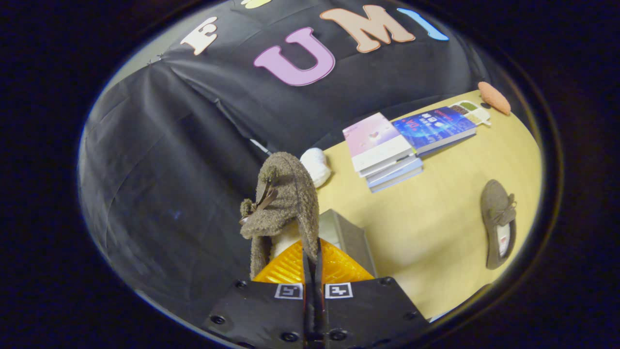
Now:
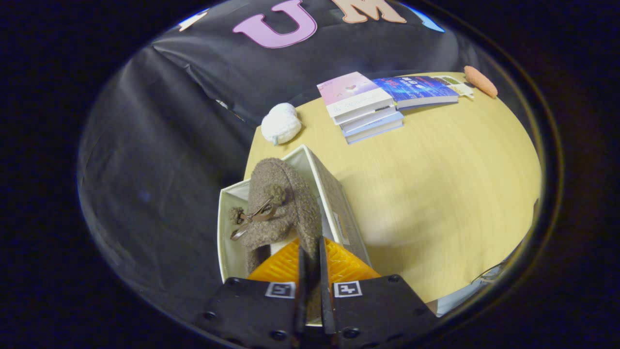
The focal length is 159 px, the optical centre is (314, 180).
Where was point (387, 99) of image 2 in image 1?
[407, 149]
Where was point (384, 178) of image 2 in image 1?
[402, 225]
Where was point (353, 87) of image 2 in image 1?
[376, 134]
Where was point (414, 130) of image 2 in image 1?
[433, 175]
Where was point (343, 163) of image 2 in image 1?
[368, 210]
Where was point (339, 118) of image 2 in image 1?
[364, 171]
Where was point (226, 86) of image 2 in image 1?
[258, 126]
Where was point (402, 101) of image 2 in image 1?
[422, 147]
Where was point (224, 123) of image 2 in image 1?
[259, 163]
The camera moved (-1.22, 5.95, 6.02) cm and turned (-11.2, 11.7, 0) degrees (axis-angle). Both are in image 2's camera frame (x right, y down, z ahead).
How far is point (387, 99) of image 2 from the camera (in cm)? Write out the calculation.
Same point in image 1: (407, 149)
Lens distortion: too large to triangulate
Depth by eye ≈ 29.7 cm
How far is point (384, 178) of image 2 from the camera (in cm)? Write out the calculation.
Same point in image 1: (402, 225)
Lens distortion: too large to triangulate
Depth by eye ≈ 32.4 cm
